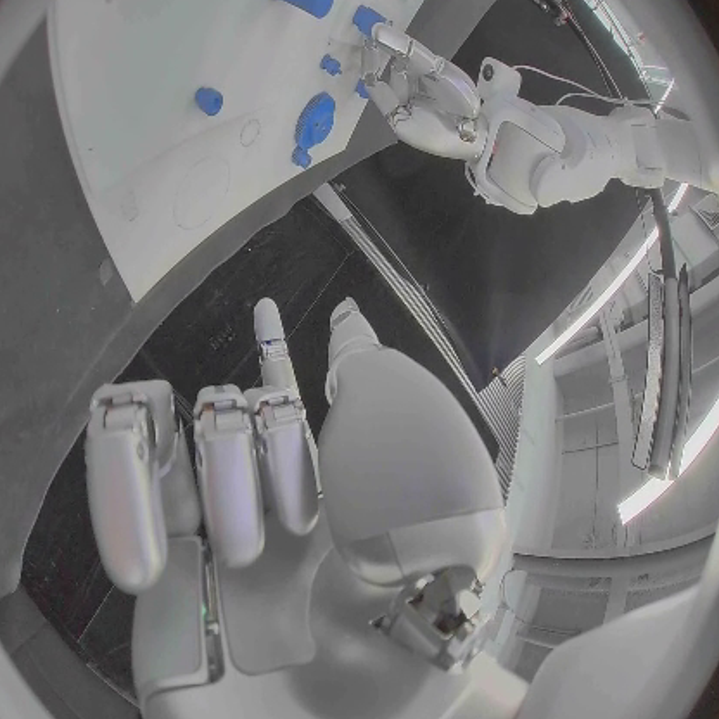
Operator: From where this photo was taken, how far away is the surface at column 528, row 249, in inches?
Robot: 36.3in
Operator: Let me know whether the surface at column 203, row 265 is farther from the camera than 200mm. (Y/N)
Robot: Y
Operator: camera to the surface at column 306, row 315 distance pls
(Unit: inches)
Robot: 32.5in
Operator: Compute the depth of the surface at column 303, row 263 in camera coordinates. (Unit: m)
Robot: 0.855m
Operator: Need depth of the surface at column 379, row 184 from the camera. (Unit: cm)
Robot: 108.0cm
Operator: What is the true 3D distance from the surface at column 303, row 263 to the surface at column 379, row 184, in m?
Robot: 0.584m
